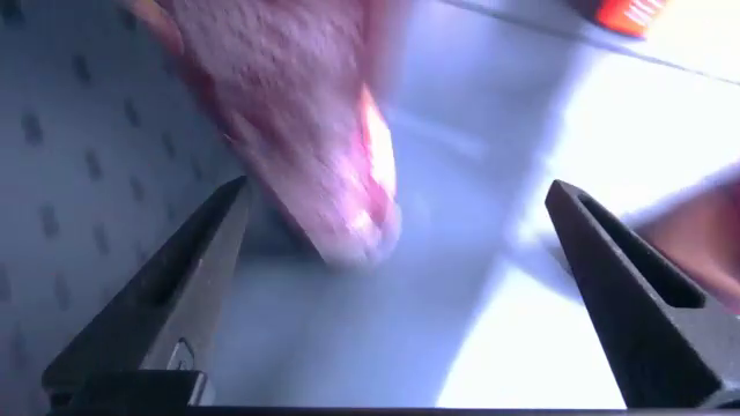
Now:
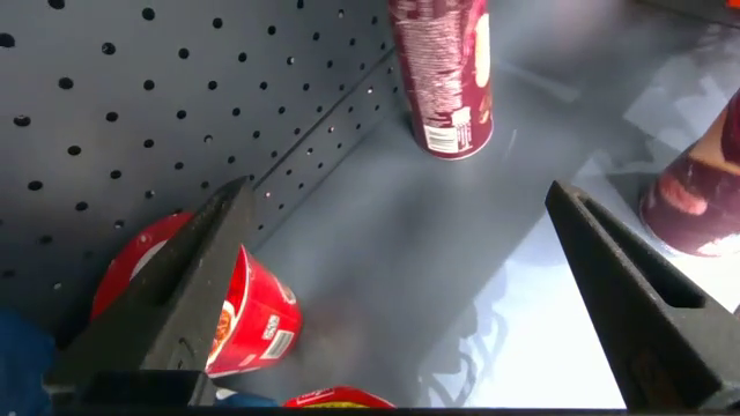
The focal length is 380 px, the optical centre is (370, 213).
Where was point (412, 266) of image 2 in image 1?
out of view
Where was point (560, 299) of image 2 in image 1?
out of view
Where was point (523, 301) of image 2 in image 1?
out of view
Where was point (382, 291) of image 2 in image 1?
out of view
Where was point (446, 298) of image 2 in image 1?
out of view
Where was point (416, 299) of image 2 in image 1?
out of view
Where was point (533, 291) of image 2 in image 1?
out of view
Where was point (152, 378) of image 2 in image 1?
on the gripper
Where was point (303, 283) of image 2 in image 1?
out of view
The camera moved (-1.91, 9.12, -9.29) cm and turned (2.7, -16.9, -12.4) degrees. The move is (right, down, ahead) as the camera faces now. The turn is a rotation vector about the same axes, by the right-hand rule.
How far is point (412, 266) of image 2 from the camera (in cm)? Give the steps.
Same point in image 1: out of view, so can't triangulate
Estimated depth ≈ 28.6 cm
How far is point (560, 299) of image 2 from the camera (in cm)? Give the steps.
Same point in image 1: out of view, so can't triangulate
Estimated depth ≈ 25.7 cm
